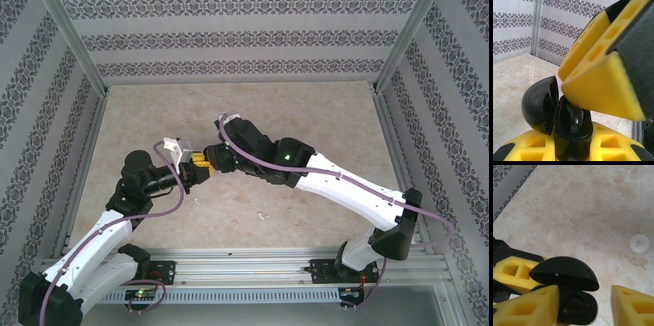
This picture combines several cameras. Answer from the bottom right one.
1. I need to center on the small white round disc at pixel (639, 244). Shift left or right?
Confirmed: right.
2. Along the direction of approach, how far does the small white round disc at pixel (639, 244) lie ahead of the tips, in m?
0.255 m or so.
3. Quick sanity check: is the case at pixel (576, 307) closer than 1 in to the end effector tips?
Yes
